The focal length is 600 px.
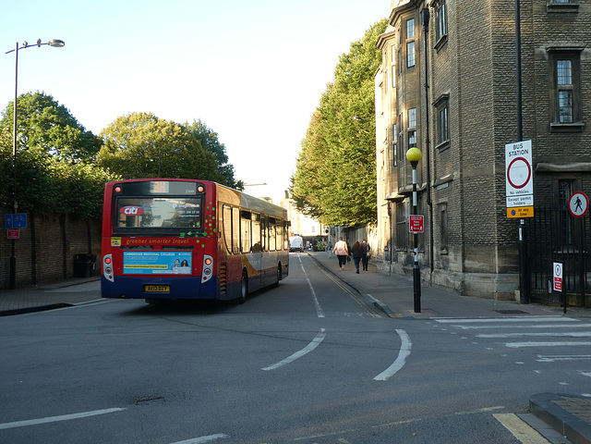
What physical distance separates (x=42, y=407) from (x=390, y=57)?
92.8ft

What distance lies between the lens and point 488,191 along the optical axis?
1795 cm

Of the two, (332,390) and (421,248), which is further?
(421,248)

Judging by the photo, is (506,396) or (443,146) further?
(443,146)

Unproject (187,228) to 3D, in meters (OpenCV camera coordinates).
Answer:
(-2.40, 0.13, 13.27)

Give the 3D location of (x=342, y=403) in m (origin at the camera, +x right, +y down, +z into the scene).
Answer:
(0.45, 1.77, 5.80)

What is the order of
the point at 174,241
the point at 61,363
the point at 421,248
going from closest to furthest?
the point at 61,363 → the point at 174,241 → the point at 421,248

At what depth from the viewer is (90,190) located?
29000 mm

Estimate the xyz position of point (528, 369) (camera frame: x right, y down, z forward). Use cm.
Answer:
(295, 186, 754)

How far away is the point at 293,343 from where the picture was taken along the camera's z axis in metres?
9.57

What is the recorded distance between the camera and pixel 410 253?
2802 centimetres

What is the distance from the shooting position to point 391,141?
30.5 metres

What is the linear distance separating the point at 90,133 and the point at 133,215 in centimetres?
4621

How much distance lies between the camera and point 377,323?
12.5 meters

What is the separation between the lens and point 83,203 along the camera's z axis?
93.1ft

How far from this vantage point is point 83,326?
11867mm

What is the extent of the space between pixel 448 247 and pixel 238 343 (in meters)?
12.7

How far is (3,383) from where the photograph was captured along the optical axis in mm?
6750

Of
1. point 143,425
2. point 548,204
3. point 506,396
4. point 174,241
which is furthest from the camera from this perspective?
point 548,204

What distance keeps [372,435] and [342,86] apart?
38.6 meters

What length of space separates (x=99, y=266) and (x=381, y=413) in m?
28.5

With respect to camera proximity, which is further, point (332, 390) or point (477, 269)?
point (477, 269)

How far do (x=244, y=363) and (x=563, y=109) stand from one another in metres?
14.5
